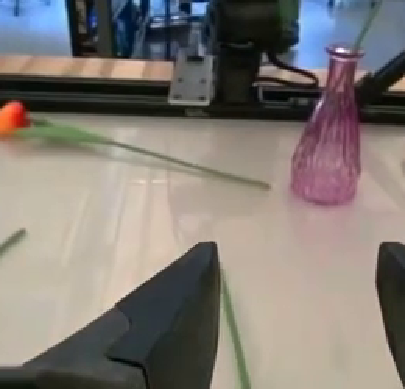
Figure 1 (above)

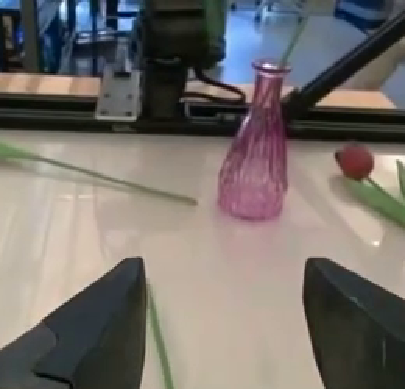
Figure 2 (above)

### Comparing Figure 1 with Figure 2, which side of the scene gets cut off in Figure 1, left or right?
right

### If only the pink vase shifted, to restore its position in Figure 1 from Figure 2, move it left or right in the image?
right

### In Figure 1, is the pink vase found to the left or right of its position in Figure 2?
right

